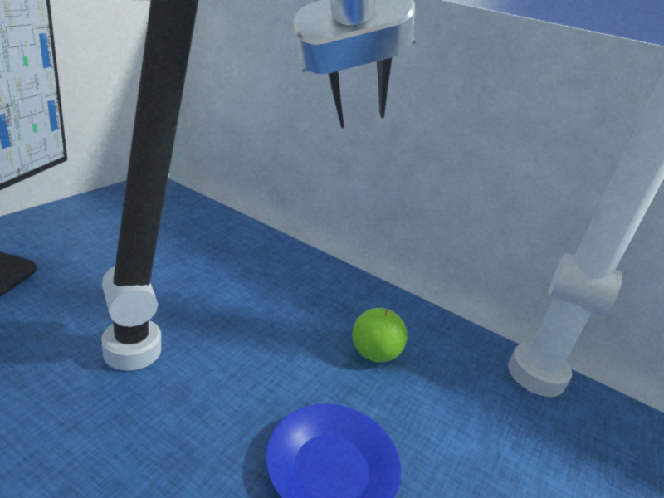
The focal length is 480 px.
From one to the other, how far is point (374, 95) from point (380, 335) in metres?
0.441

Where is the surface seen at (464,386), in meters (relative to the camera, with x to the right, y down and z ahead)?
(0.197, 0.204, 0.720)

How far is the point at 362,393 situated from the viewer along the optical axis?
67.5 centimetres

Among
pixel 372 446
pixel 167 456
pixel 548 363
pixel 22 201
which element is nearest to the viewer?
pixel 167 456

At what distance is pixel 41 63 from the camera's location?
782 mm

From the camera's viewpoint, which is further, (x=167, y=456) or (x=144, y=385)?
(x=144, y=385)

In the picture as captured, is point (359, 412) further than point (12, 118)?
No

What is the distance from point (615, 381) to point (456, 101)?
547 mm

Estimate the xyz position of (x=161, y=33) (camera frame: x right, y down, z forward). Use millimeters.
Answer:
(-164, -207, 465)

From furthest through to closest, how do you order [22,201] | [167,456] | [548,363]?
[22,201], [548,363], [167,456]

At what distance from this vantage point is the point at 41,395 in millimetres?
584

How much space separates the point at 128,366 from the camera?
63.0 centimetres

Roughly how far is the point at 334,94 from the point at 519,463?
51.6 centimetres

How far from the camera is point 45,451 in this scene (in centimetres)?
52.5

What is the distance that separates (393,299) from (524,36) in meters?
0.472

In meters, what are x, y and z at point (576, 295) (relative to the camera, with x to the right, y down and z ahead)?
(0.330, 0.062, 0.653)

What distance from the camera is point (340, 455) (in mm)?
578

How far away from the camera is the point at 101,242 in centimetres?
88.1

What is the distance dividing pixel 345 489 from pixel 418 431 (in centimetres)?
13.8

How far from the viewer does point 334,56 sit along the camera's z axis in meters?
0.500

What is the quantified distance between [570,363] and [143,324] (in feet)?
2.343

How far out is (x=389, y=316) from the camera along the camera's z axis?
2.330ft

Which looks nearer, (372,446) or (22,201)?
(372,446)
